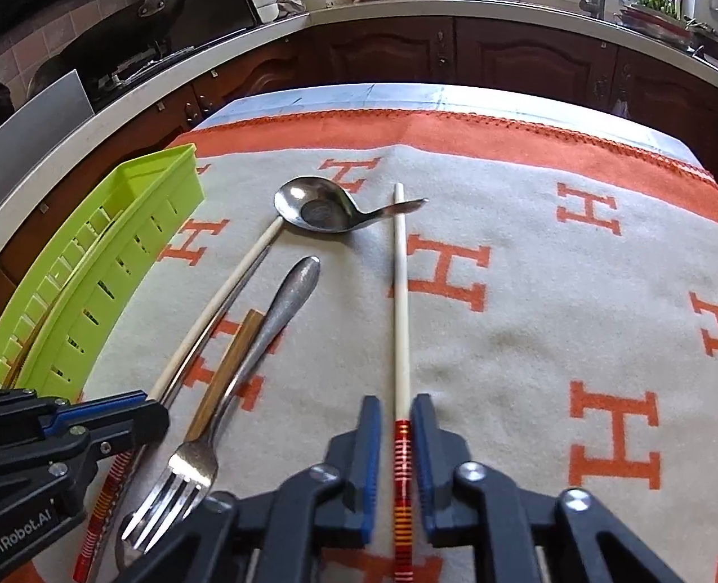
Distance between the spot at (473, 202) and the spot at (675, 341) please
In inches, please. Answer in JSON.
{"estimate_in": 5.6}
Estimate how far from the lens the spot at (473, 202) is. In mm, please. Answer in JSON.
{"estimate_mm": 199}
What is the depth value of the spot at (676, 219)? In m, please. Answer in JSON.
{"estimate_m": 0.169}
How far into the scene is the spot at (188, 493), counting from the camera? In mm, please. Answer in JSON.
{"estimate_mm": 113}
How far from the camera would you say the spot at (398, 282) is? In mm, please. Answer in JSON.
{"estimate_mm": 164}
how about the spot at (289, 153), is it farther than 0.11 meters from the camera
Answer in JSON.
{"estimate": true}
